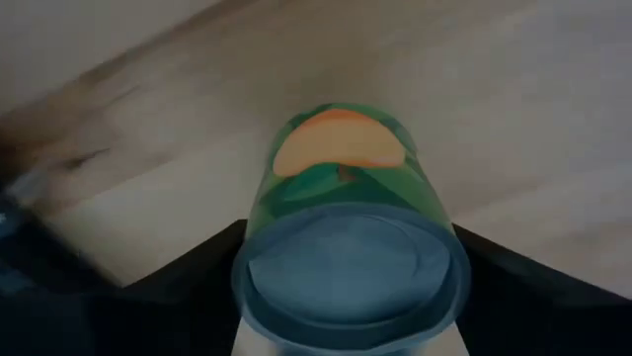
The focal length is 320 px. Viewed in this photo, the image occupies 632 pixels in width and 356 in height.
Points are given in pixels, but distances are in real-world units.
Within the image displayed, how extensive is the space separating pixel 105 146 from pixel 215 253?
100 mm

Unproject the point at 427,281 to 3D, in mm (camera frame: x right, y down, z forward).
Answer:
(30, 27, 86)

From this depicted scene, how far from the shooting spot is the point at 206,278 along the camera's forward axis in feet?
0.223

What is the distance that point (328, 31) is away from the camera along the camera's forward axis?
0.118 m

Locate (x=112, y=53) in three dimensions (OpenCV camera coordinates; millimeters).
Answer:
(-77, -48, 119)

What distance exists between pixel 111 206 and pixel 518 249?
23.4cm

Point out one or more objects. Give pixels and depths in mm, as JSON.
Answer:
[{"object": "can", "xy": [346, 248], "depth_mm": 81}]

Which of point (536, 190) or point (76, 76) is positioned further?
point (536, 190)

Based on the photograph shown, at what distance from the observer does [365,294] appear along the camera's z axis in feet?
0.287

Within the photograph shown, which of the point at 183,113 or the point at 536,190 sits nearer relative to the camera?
the point at 183,113

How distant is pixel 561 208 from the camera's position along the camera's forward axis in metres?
0.177

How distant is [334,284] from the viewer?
3.39 inches

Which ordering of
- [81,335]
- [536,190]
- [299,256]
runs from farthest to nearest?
[536,190] > [299,256] > [81,335]

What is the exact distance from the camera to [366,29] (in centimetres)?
11.9

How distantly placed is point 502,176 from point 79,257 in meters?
0.231

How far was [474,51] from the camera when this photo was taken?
0.125 m

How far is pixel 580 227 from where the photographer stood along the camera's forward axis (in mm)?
188
